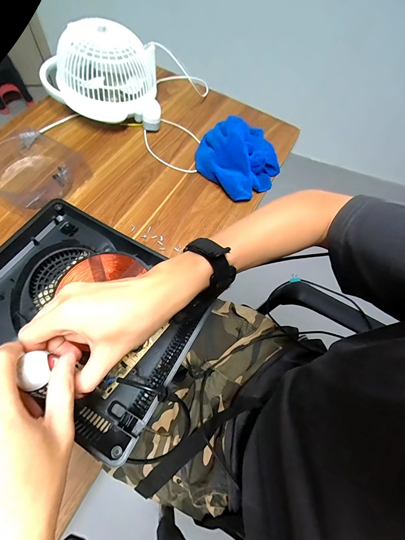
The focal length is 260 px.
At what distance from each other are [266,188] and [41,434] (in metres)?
0.569

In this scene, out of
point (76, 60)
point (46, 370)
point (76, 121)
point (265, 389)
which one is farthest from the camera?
point (76, 121)

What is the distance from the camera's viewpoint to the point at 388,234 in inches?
10.78

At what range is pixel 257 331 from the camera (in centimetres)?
60.2

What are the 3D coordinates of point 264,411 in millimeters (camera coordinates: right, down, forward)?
(102, 231, 429)

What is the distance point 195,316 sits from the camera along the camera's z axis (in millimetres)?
413

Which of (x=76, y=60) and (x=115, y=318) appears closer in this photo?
(x=115, y=318)

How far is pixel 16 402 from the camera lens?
16.6 centimetres

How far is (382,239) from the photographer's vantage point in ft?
0.912

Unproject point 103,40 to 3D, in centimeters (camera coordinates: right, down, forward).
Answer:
(-21.5, -49.8, 57.1)

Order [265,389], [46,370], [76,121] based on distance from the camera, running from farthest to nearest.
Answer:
1. [76,121]
2. [265,389]
3. [46,370]

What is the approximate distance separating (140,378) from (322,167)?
1.630 feet

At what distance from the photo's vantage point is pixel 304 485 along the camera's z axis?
0.835ft

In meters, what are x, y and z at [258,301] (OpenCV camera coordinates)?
(0.159, 0.090, 0.753)

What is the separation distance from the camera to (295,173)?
0.569m

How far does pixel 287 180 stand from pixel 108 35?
508 mm

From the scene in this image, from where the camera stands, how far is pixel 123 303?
0.777ft

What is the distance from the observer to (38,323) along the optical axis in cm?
21.7

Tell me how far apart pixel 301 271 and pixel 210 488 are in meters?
0.482

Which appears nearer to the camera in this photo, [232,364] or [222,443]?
[222,443]

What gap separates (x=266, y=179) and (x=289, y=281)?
262 millimetres

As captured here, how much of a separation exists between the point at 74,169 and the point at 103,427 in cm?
49.2
